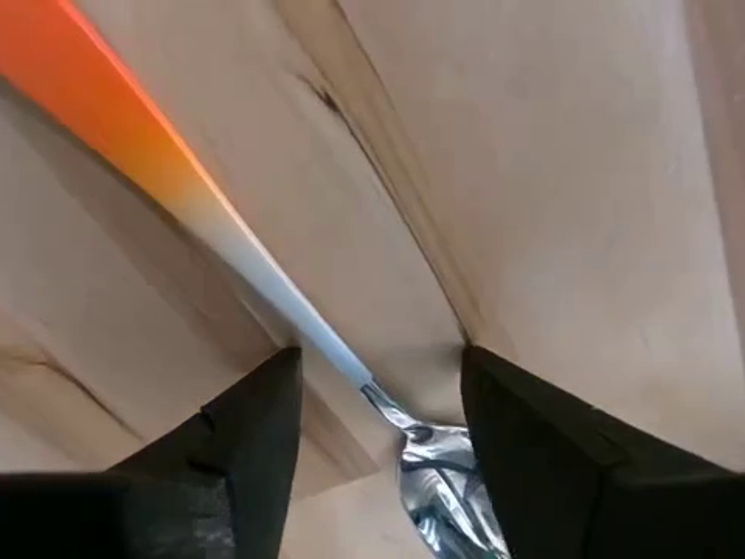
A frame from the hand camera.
Query: from the fingertips, is the spoon at (31, 38) under 12 centimetres away
Answer yes or no.
Result: Yes
